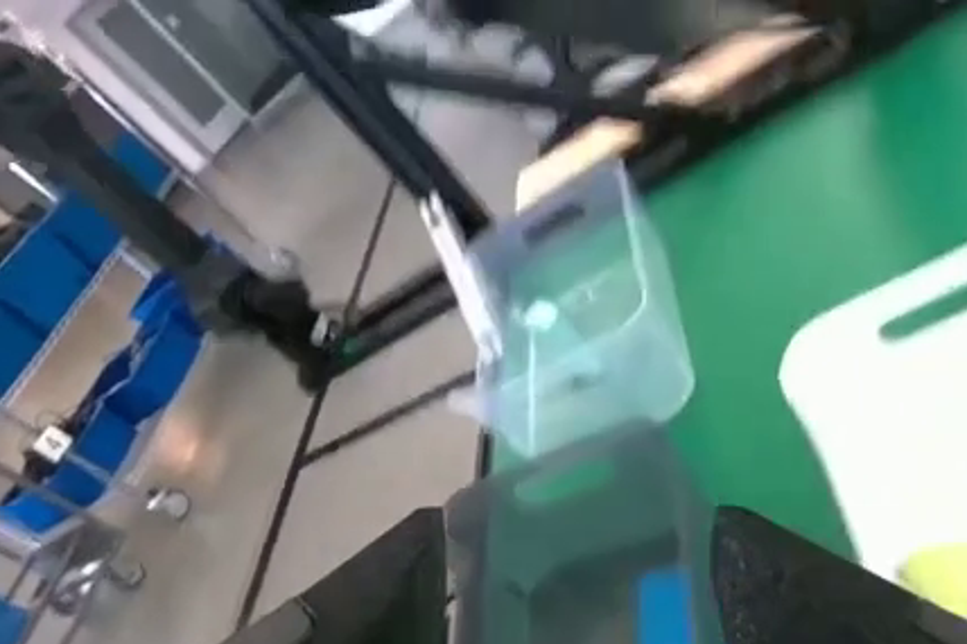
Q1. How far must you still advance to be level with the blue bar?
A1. Around 19.3cm forward.

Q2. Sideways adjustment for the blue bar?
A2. It's 6.7cm to the right.

